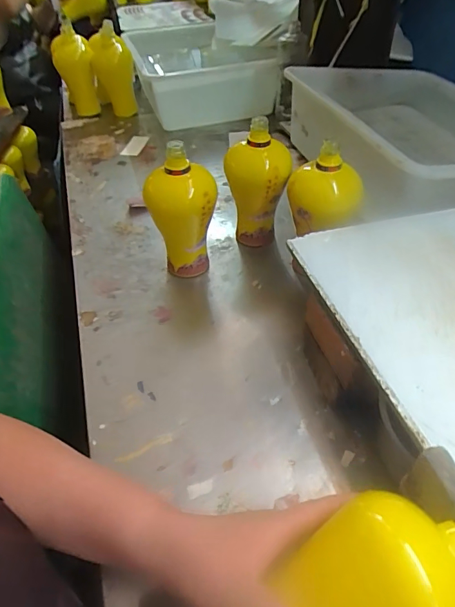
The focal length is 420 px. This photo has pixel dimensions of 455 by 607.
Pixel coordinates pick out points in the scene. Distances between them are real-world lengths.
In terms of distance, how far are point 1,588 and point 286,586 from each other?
0.178m

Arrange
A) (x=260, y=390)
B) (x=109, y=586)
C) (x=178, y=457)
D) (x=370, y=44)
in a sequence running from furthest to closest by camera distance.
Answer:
(x=370, y=44), (x=260, y=390), (x=178, y=457), (x=109, y=586)

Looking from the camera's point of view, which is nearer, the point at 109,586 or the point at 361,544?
the point at 361,544

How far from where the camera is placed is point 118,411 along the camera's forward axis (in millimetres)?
513

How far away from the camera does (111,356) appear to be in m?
0.576

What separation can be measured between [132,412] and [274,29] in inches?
35.10

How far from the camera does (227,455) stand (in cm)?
46.8

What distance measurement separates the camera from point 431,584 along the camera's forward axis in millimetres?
250

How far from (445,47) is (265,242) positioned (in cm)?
74.4

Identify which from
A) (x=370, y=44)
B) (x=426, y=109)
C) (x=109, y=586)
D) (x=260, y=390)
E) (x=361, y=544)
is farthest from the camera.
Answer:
(x=370, y=44)

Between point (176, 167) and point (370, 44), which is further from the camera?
point (370, 44)

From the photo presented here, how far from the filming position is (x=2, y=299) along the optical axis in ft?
2.175

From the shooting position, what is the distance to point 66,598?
295 millimetres

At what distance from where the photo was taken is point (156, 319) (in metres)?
0.619

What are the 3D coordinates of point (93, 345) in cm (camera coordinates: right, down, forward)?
(-18.8, 5.8, 58.6)

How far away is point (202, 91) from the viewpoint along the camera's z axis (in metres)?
0.983

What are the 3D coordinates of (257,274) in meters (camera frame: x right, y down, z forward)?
(0.050, -0.048, 0.697)

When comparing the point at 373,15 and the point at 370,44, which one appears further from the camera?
the point at 370,44

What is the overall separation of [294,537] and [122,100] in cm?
107.5

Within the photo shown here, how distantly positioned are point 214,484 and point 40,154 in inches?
53.85

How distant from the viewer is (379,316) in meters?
0.457

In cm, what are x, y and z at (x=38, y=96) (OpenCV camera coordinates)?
(-61.3, -67.3, 135.5)

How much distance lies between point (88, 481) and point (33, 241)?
2.304 feet
